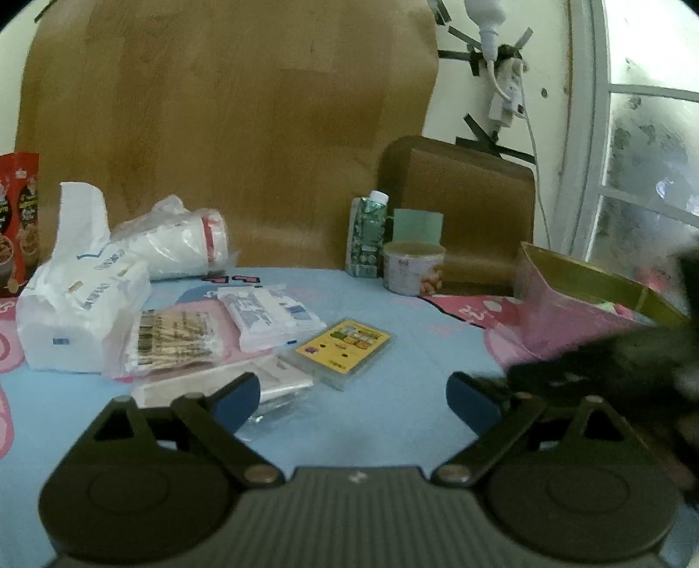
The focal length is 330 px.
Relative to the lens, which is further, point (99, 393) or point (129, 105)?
point (129, 105)

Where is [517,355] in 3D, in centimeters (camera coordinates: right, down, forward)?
(15.4, 5.3, 28.6)

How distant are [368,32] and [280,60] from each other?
15.2 centimetres

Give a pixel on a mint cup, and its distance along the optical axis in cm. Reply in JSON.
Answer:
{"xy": [417, 227], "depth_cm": 49.4}

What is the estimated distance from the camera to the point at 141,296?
275 mm

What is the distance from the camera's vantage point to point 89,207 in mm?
210

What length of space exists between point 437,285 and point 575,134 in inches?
23.16

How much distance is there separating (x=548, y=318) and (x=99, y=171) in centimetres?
64.5

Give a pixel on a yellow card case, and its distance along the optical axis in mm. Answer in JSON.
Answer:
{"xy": [343, 348], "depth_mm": 253}

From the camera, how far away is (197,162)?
420mm

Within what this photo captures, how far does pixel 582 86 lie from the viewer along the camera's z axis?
52.7 centimetres

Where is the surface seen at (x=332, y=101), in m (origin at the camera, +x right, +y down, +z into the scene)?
(-0.041, -0.309, 0.437)

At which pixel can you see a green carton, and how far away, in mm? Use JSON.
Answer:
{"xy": [367, 238], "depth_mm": 474}

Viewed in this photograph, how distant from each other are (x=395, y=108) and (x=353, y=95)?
0.075 metres

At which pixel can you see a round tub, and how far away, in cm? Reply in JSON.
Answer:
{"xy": [413, 267], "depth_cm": 40.5}

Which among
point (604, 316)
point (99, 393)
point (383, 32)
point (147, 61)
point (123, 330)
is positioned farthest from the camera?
point (383, 32)

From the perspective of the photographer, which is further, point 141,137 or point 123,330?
point 141,137

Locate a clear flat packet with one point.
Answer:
[191, 381]

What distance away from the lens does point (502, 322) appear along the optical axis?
359mm

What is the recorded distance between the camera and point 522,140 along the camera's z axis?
1.900 feet

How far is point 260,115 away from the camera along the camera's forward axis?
418 mm

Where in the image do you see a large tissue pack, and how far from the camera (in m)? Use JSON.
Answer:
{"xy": [79, 306], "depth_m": 0.167}

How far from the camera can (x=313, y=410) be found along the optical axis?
19.8 cm
